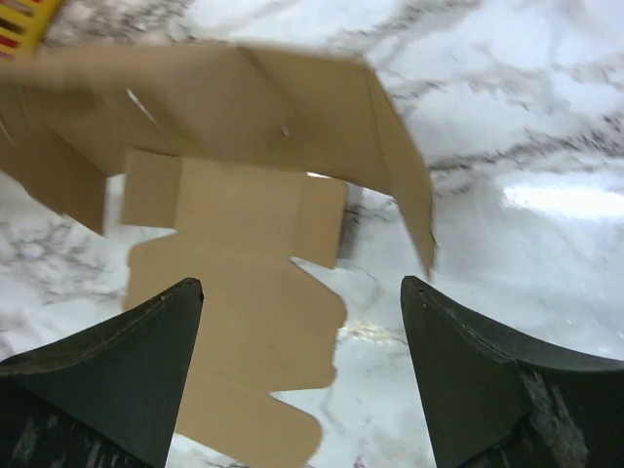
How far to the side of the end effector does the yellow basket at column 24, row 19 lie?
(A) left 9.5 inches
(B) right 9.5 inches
(A)
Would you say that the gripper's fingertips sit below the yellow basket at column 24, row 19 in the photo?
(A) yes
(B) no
(A)
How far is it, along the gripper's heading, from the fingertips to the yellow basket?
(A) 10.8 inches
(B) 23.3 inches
(A)
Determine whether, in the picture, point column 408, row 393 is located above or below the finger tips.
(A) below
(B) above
(A)
